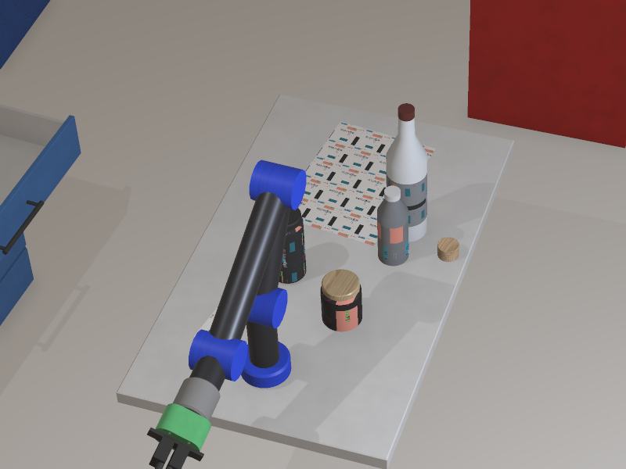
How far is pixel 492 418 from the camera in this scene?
397.9 centimetres

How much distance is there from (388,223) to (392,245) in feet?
0.184

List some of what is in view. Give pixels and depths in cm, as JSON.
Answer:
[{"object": "bottle", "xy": [409, 171], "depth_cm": 325.3}, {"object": "cylinder", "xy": [447, 249], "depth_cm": 332.5}]

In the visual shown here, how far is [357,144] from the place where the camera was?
358.2 centimetres

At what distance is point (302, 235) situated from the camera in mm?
3250

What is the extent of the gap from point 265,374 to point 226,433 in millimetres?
892

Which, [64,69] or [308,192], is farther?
[64,69]

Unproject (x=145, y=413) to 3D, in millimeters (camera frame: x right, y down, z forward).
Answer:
(-377, 405, 4031)

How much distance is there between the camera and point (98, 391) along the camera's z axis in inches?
160.78

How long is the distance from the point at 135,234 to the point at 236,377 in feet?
5.132

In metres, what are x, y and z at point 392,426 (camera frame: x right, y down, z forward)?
(0.136, 0.330, 3.069)

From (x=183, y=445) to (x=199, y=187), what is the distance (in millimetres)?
1803

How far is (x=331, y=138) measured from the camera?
11.801ft

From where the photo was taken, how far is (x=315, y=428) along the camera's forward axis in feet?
10.080

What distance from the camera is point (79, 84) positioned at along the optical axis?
191.34 inches

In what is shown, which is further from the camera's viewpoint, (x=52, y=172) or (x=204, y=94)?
(x=204, y=94)

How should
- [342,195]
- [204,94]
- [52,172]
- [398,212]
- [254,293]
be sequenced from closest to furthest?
[254,293]
[398,212]
[342,195]
[52,172]
[204,94]

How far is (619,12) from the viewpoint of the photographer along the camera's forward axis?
4.292 metres
